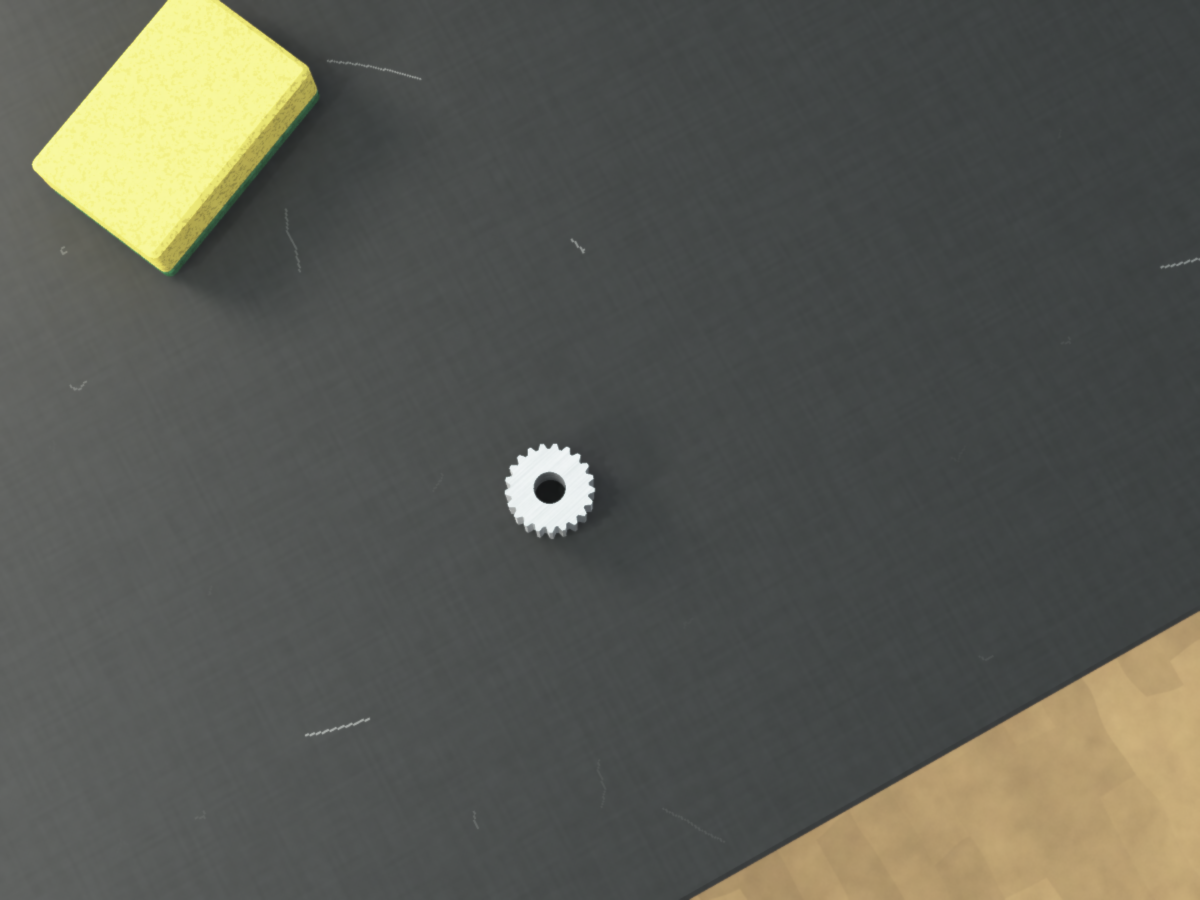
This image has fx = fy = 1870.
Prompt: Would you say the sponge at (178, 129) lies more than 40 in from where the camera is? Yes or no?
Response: no

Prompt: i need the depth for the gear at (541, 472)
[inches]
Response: Maybe 25.5 in.

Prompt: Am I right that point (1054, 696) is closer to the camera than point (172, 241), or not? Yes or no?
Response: no

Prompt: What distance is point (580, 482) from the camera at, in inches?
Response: The camera is 25.5 in from point (580, 482).

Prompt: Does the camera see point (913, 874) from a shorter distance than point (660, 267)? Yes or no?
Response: no

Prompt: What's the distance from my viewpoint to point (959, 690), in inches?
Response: Approximately 25.9 in.

